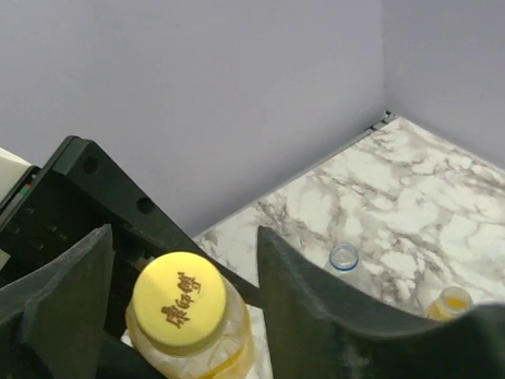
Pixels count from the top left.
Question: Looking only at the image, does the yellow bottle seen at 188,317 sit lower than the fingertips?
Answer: yes

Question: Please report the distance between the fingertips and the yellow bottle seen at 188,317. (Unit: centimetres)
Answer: 3.3 cm

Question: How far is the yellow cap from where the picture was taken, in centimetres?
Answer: 16.2 cm

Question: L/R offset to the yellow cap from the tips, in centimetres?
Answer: left: 0.2 cm

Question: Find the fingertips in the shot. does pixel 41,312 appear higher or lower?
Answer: lower

